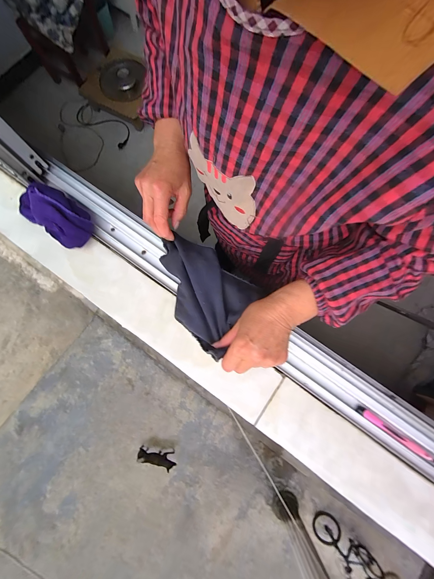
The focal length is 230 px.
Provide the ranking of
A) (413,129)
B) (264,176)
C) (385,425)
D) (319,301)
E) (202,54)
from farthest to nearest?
(385,425)
(319,301)
(264,176)
(202,54)
(413,129)

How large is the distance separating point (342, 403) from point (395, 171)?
35.3 cm

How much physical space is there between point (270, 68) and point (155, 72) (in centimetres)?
28.5

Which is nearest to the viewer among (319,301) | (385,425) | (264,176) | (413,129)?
(413,129)

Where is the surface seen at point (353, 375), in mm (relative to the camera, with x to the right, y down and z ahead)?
(224, 142, 371)

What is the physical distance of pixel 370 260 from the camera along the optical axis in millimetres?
277

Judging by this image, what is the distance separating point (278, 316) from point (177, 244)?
0.675 feet

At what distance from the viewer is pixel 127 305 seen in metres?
0.392

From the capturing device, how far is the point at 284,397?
369mm

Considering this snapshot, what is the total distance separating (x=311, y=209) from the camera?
0.683 feet

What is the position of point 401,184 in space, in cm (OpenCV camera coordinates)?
(12.3, -7.0, 15.0)

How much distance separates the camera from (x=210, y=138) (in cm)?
22.1

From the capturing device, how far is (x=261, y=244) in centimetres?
43.9

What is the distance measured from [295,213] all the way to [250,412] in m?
0.308

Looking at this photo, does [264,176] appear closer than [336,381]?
Yes

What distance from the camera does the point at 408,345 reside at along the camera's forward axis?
1.369 metres

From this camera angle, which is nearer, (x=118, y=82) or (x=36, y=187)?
(x=36, y=187)

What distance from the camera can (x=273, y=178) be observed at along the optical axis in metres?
0.227

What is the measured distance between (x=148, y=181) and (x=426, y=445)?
0.591 meters

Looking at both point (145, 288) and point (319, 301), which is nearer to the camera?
point (319, 301)

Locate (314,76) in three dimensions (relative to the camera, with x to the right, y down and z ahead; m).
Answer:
(0.063, -0.138, 0.146)

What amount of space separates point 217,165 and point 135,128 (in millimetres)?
1797

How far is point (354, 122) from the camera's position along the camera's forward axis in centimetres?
15.7
